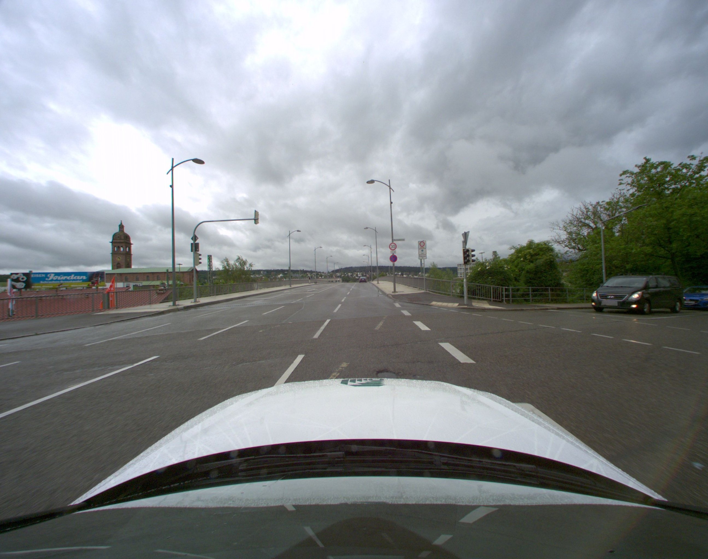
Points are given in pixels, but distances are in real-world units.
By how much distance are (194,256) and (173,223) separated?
2838 millimetres

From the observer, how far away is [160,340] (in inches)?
281

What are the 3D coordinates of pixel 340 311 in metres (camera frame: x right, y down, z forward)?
(-0.84, 1.48, 11.85)

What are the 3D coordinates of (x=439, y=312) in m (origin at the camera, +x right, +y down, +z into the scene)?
(3.51, 1.49, 11.51)

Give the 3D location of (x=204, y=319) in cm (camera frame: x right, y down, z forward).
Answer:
(-639, 168, 1098)

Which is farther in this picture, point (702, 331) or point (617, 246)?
point (617, 246)

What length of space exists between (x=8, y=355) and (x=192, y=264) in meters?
11.5

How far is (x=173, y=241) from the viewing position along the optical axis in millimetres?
15368

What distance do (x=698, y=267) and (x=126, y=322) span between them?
53.9 m

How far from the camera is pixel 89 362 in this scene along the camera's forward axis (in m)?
5.42

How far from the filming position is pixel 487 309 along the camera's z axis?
43.6 ft

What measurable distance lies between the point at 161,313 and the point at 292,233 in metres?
28.6

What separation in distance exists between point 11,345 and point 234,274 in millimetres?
39181

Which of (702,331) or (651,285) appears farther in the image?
(651,285)

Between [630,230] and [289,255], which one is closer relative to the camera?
[630,230]

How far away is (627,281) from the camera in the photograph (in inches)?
557

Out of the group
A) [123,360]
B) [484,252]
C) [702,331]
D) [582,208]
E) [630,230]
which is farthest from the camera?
[484,252]

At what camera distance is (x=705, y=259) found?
28.2 m

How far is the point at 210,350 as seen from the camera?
5.94m

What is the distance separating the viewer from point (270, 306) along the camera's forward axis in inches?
586

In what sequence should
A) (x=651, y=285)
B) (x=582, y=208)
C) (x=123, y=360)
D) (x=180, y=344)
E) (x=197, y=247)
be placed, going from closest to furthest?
(x=123, y=360), (x=180, y=344), (x=651, y=285), (x=197, y=247), (x=582, y=208)

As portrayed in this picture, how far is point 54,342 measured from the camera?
7.77 m

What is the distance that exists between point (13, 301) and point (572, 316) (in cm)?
2419
